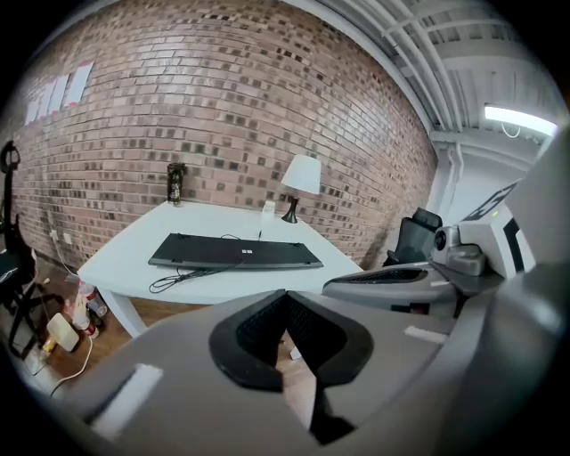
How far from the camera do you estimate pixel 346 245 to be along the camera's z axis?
125.3 cm

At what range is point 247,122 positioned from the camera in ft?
1.95

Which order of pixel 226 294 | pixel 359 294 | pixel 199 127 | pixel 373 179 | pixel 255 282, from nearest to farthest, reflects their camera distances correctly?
pixel 359 294 → pixel 226 294 → pixel 255 282 → pixel 199 127 → pixel 373 179

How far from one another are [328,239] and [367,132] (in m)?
0.96

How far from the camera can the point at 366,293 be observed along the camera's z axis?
0.08 meters

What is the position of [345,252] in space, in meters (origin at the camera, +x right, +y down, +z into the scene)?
(0.624, 0.267, 1.293)

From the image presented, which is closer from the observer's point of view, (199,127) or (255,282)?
(255,282)

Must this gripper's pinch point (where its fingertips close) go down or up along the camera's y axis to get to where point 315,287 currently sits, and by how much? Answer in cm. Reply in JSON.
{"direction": "down", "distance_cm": 9.8}

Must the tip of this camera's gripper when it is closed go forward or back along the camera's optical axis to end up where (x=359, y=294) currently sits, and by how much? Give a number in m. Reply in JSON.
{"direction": "back", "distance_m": 0.029}

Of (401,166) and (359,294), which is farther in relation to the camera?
(401,166)

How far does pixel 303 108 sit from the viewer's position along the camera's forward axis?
65.0cm

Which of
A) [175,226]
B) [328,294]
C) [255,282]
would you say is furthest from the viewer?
[175,226]

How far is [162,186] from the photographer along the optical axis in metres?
0.56

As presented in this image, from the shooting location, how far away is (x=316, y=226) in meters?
1.02

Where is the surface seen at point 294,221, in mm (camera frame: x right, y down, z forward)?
(59, -30, 769)

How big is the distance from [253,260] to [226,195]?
0.53 metres

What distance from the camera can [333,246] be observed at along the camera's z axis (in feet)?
1.93

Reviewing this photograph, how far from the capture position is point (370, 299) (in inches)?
2.89

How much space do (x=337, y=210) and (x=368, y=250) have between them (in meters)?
0.85

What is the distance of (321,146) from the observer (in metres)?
0.79

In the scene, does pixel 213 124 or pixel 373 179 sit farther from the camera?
pixel 373 179

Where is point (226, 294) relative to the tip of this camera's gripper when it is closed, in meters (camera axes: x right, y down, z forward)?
(-0.117, 0.076, 0.119)

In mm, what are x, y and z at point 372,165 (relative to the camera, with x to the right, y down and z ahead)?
(778, -539, 998)

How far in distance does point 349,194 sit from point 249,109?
3.027 ft

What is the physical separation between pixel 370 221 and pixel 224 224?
136.0cm

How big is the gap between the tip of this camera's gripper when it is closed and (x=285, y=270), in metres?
0.24

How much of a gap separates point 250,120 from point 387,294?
84.2cm
